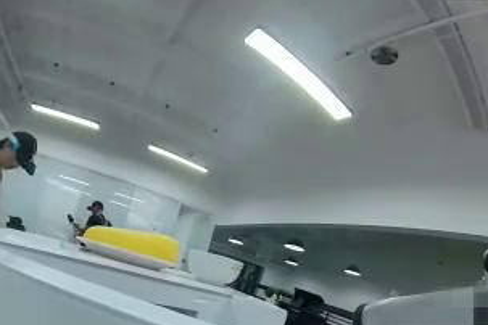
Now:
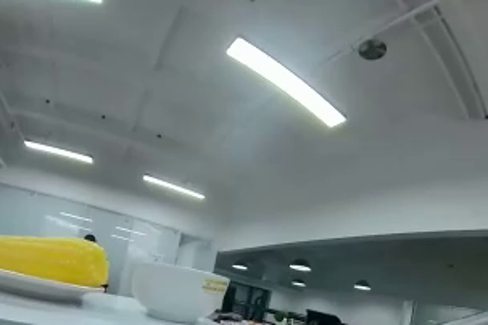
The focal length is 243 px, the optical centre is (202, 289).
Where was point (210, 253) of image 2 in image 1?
[208, 225]
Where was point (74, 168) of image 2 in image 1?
[79, 132]
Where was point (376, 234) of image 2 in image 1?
[368, 225]
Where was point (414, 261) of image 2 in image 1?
[405, 254]
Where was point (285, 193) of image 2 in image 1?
[287, 176]
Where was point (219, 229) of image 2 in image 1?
[220, 203]
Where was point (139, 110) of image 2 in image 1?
[150, 80]
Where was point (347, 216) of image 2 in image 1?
[343, 205]
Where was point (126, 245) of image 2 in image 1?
[126, 212]
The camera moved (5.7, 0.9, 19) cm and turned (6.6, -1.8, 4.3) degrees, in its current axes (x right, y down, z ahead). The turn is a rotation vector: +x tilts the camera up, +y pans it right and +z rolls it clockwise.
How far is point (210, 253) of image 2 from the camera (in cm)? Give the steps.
Match in image 1: (208, 225)
Lens distortion: small
With the camera's turn undone = (208, 225) rotated by (-6.6, 1.8, -4.3) degrees = (212, 254)
Disparity in x = 212 - 210 = 2 px, too small to triangulate
Depth ~ 581.3 cm
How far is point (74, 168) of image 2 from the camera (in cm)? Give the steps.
Match in image 1: (79, 132)
Lens distortion: too large to triangulate
Depth ~ 454.6 cm
